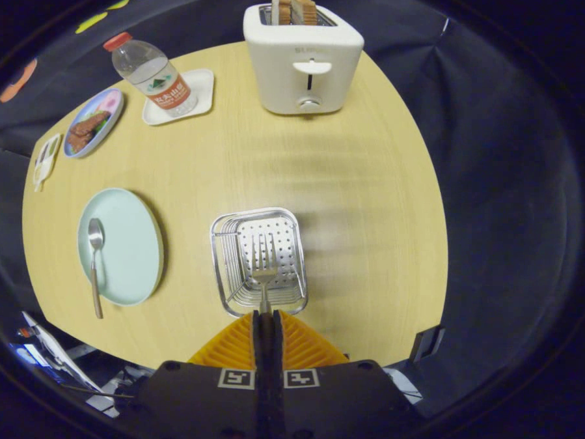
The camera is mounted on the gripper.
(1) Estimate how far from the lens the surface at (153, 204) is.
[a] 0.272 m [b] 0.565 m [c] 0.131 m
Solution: a
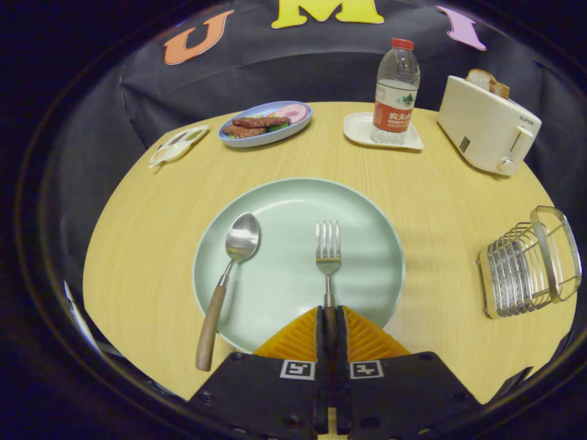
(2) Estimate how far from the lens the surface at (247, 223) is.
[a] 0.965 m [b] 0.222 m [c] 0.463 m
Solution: b
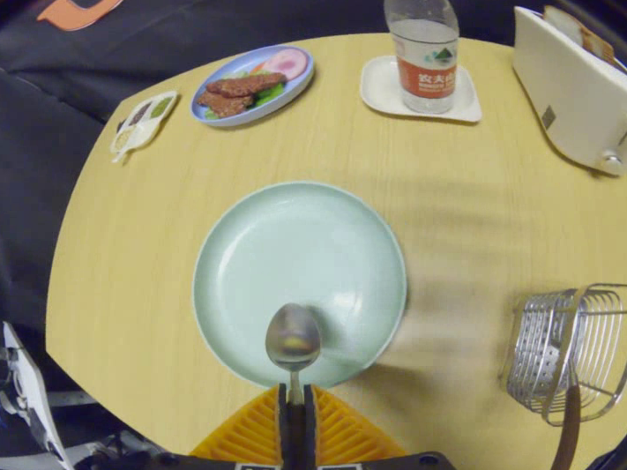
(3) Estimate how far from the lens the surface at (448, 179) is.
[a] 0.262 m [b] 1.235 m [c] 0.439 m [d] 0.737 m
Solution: a
